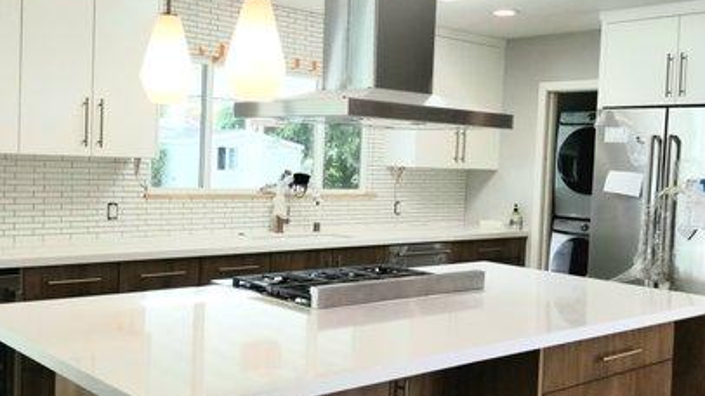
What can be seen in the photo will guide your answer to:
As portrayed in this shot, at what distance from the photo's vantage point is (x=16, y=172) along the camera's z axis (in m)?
4.12

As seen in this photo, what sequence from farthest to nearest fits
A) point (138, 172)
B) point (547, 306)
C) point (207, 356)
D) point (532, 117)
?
point (532, 117) > point (138, 172) > point (547, 306) > point (207, 356)

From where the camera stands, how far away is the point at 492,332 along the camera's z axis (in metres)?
2.37

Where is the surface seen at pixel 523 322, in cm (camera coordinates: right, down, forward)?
(54, 39, 254)

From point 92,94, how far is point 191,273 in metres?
1.02

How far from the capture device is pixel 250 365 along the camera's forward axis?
1.92 meters

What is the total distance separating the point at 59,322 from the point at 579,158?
418 cm

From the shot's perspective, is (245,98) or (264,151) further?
(264,151)

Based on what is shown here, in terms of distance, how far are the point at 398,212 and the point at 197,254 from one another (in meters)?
2.25

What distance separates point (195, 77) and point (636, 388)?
3.11 m

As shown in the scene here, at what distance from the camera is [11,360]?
3.57m

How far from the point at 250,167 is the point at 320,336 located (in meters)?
3.01

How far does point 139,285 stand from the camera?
12.7 feet

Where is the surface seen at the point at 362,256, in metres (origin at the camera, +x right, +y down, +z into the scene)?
(0.06, 0.35, 4.84)

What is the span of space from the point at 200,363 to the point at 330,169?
3.71m

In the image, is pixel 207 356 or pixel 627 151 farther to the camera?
pixel 627 151

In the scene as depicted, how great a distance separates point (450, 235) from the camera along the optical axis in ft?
17.7

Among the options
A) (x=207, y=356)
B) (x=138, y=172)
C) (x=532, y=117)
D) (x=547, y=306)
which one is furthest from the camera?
(x=532, y=117)

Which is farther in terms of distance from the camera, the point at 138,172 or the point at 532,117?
the point at 532,117

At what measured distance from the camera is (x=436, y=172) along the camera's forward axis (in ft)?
20.6

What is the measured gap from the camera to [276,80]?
2.23m

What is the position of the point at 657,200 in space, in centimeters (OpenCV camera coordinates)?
(172, 1, 453)

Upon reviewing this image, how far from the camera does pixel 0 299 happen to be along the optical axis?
3.48 metres
